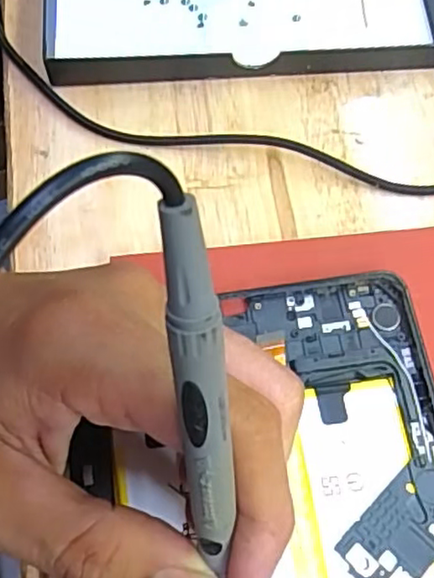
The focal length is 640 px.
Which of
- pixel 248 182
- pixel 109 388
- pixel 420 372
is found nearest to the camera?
pixel 109 388

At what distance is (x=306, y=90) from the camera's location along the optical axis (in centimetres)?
28.2

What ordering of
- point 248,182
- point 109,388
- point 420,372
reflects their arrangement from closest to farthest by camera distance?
point 109,388, point 420,372, point 248,182

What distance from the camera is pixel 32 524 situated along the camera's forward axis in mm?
146

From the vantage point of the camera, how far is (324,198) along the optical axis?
26.1cm

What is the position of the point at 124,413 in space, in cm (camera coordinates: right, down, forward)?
(-2.0, 2.7, 13.8)

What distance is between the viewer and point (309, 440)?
0.211m

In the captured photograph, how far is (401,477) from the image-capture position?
0.208m

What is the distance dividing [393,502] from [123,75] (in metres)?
0.201

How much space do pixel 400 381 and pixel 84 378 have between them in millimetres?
124

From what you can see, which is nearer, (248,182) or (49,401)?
(49,401)

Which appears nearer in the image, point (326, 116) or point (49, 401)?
point (49, 401)

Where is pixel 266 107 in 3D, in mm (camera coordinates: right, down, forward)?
(21, -80, 281)

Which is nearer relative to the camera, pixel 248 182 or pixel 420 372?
pixel 420 372

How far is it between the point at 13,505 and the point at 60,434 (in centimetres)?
1.9

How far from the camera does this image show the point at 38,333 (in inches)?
5.45

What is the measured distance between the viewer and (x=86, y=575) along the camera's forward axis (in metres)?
0.143

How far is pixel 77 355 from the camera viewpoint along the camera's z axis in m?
0.136

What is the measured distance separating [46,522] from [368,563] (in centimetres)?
10.4

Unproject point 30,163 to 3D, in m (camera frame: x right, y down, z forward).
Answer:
(-0.080, -0.054, 0.270)

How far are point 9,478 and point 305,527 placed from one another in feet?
0.312

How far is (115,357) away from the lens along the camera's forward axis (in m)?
0.137

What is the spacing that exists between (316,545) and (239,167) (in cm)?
14.8
